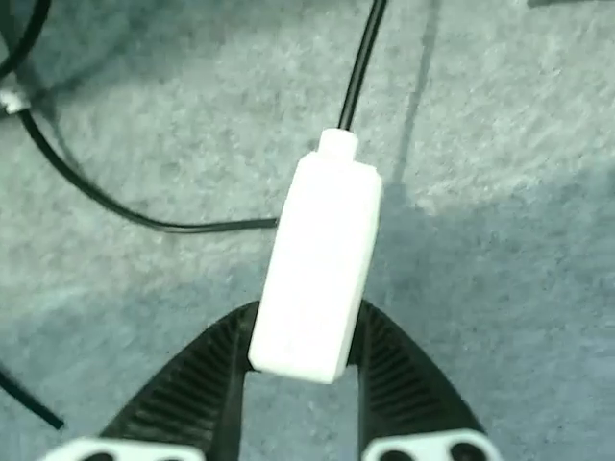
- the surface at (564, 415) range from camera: 23.7cm
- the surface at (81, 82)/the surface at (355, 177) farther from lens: the surface at (81, 82)
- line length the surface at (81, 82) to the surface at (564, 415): 28.8cm
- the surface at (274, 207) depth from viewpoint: 19.5cm
